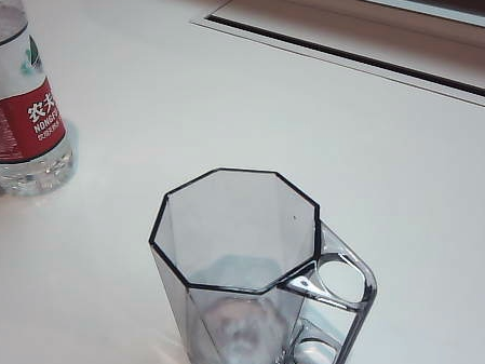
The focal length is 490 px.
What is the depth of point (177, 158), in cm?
41.9
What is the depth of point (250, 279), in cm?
29.7
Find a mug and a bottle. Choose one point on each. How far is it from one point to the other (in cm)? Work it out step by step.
Mug: at (244, 273), depth ≈ 29.5 cm
Bottle: at (13, 110), depth ≈ 34.1 cm
Gap in the image plane ≈ 19.1 cm
Depth gap = 34.1 - 29.5 = 4.6 cm
Total distance = √(gap in the image plane² + depth gap²) = √(19.1² + 4.6²) = 19.6 cm
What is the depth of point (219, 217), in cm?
26.8
